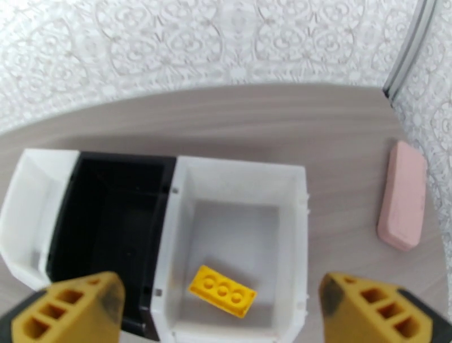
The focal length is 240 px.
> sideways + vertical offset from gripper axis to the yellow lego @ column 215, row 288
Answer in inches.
0.4 inches left, then 4.4 inches down.
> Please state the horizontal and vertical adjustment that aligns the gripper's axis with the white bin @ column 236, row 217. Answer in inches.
0.5 inches right, then 3.2 inches down.
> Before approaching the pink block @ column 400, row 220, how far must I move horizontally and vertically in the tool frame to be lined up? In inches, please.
8.8 inches right, then 2.9 inches down.
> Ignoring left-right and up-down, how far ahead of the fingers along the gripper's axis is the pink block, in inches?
~4.6 inches.
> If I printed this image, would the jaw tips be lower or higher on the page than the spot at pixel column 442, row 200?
Lower.
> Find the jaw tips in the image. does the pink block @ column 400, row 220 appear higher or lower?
Higher.
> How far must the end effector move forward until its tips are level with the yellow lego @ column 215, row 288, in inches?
~3.1 inches.
